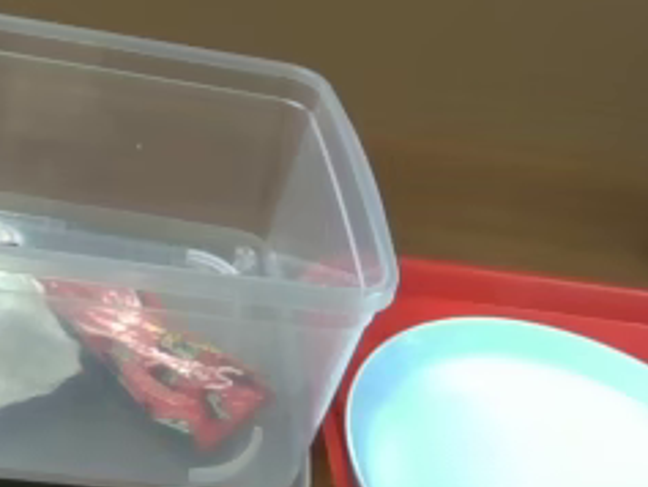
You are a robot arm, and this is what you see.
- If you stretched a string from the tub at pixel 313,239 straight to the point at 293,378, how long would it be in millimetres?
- Approximately 89 mm.
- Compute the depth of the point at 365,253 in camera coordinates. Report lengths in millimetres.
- Approximately 298 mm.
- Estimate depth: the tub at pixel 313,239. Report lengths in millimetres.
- Approximately 361 mm.
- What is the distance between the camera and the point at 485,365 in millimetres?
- Approximately 417 mm.
